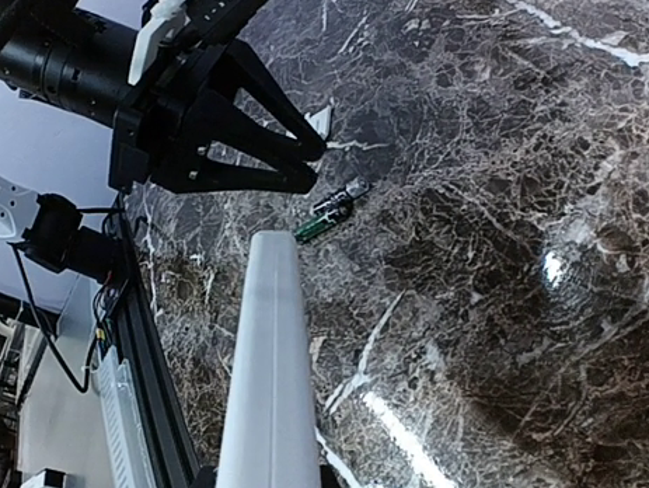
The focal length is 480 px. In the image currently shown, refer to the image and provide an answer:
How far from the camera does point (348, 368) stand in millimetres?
237

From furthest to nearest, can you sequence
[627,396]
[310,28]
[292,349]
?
[310,28]
[627,396]
[292,349]

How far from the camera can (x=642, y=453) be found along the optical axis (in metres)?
0.12

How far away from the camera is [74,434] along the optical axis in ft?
1.66

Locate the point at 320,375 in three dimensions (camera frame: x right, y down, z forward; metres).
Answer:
(-0.001, 0.070, 0.250)

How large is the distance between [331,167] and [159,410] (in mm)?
242

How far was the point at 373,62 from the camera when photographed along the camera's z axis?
32.6 centimetres

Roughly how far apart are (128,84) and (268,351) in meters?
0.17

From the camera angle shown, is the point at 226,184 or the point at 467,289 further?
the point at 226,184

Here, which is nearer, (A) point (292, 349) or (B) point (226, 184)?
(A) point (292, 349)

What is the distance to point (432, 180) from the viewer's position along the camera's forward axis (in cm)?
24.3

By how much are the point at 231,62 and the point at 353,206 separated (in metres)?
0.11

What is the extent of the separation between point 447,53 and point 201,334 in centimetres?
27.1

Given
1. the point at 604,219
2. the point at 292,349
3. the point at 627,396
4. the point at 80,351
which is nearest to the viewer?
the point at 292,349

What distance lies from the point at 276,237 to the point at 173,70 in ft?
0.36

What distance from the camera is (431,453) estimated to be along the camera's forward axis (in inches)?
7.19

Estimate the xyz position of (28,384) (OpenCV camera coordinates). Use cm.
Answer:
(-60.4, 29.7, 83.1)

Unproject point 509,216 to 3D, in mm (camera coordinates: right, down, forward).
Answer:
(81, -12, 200)

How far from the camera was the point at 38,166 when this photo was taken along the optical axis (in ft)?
2.28

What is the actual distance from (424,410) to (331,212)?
13.2 centimetres

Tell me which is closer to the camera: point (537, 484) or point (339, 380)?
point (537, 484)

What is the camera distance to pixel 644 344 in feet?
0.45

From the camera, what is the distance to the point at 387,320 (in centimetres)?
23.1
